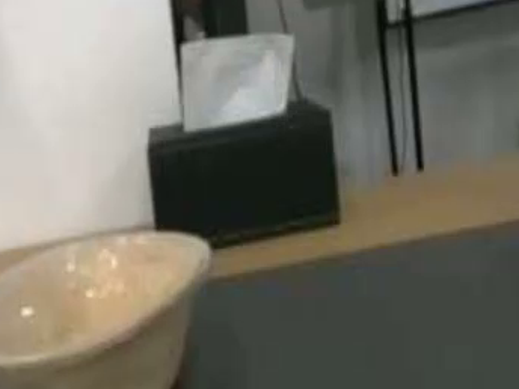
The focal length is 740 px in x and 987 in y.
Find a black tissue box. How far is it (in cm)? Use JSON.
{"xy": [243, 181], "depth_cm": 78.0}
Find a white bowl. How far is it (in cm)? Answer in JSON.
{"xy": [64, 370], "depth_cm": 40.9}
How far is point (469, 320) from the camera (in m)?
0.520
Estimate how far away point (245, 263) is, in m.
0.724
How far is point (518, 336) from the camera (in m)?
0.486
